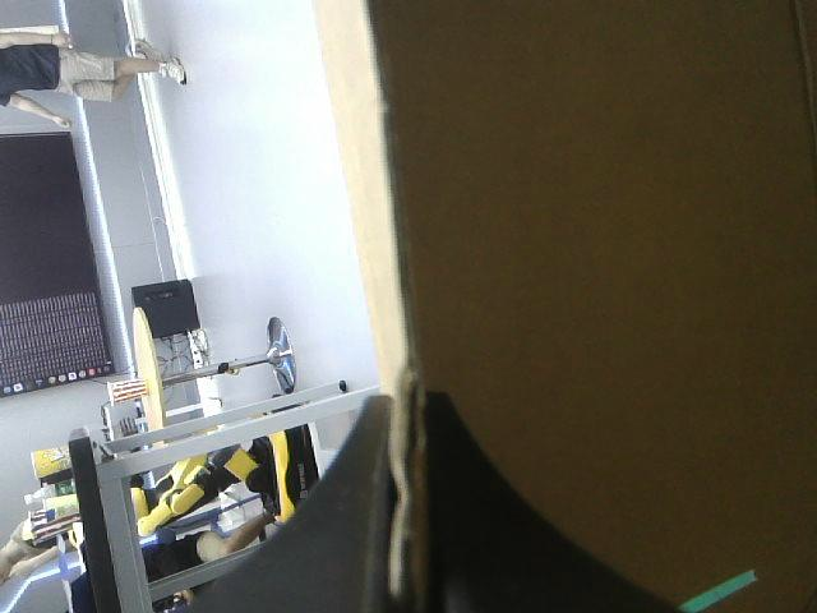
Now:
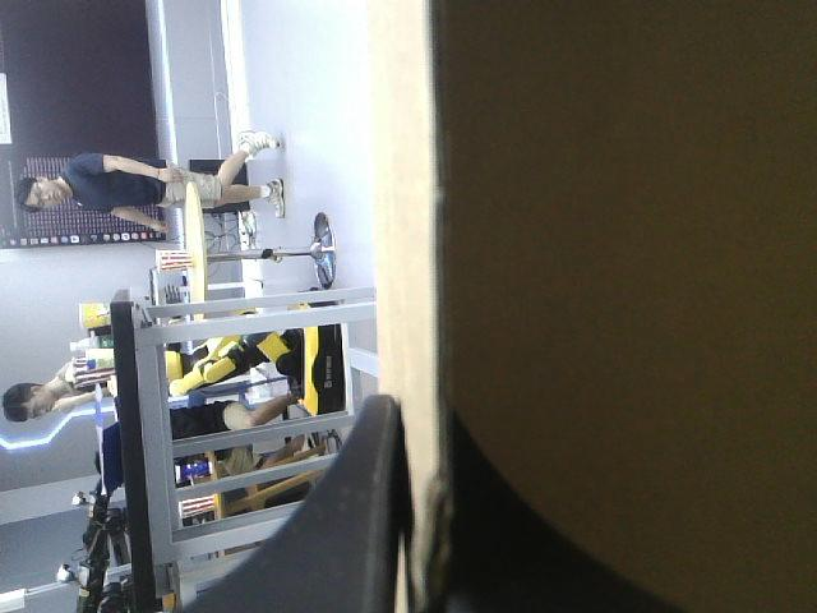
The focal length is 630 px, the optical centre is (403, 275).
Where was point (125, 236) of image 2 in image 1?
[72, 376]
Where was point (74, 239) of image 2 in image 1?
[18, 387]
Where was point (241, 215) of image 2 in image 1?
[191, 334]
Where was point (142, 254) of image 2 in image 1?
[92, 391]
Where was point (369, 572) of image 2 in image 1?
on the gripper
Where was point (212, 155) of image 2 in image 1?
[155, 279]
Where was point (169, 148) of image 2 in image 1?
[110, 280]
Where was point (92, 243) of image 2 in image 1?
[37, 388]
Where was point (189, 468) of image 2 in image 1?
[167, 611]
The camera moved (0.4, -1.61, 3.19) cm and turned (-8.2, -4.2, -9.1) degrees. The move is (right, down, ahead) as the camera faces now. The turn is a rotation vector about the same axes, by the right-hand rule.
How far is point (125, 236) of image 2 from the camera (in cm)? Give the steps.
Match in image 1: (72, 376)
Lens distortion: small
Corrected for the turn = (72, 376) rotated by (8.2, 4.2, 9.1) degrees = (126, 236)
Disparity in x = 126 - 125 = 1 px, too small to triangulate
Depth ≈ 440.4 cm
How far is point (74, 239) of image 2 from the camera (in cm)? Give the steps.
Match in image 1: (18, 387)
Lens distortion: small
Corrected for the turn = (18, 387) rotated by (8.2, 4.2, 9.1) degrees = (76, 238)
Disparity in x = 76 - 74 = 2 px, too small to triangulate
Depth ≈ 431.1 cm
